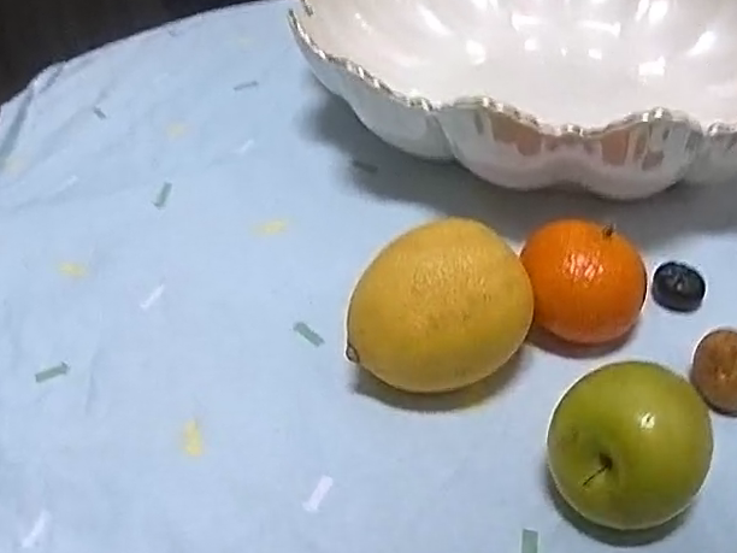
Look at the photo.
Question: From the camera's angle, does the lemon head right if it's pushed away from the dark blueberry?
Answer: No.

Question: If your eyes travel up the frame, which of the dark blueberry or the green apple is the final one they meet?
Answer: The dark blueberry.

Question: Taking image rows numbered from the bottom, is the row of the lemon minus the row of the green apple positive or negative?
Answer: Positive.

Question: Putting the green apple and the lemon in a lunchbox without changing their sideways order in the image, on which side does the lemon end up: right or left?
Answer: Left.

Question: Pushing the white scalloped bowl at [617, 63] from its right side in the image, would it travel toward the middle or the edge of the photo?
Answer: The middle.

